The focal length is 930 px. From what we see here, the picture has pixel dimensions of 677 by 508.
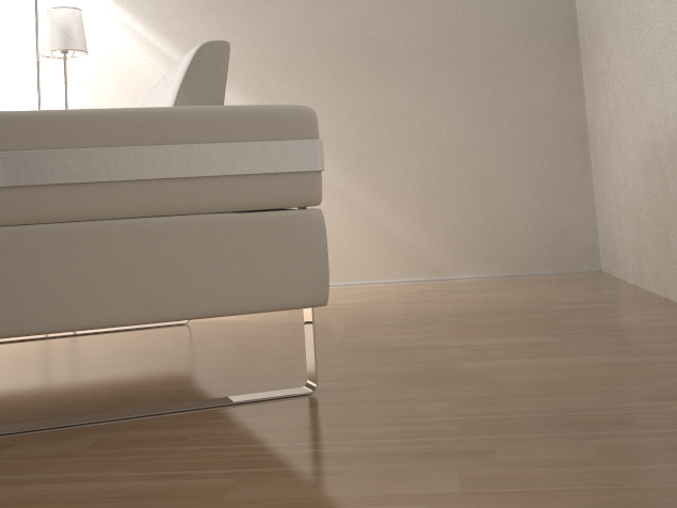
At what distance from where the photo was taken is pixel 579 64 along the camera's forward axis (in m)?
4.34

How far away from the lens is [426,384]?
6.51 feet

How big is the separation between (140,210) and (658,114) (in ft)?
6.42

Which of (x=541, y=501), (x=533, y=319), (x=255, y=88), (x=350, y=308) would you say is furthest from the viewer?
(x=255, y=88)

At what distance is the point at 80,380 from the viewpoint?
230cm

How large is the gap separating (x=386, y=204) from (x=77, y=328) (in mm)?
2905

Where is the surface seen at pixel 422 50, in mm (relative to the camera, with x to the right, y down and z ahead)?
(407, -970, 4407)

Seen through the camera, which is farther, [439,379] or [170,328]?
[170,328]

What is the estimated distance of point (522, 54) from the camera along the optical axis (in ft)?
14.3

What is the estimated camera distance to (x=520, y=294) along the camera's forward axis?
3.61 metres

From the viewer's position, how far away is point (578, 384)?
189 cm

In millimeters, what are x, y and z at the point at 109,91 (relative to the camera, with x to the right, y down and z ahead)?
(-1143, -803, 4568)

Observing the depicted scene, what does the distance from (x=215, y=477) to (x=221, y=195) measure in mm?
543

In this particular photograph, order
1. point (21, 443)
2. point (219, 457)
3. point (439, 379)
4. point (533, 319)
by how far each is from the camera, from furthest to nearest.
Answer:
1. point (533, 319)
2. point (439, 379)
3. point (21, 443)
4. point (219, 457)

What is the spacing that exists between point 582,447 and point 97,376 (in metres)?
1.30

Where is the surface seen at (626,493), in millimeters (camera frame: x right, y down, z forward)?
(354, 289, 1223)

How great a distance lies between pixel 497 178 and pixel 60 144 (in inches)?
119

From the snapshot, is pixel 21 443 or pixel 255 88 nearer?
pixel 21 443

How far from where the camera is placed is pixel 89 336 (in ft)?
10.3

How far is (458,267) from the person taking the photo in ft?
14.6

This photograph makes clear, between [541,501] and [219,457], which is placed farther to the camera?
[219,457]

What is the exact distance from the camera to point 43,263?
1641mm

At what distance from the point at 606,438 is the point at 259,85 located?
3293 mm
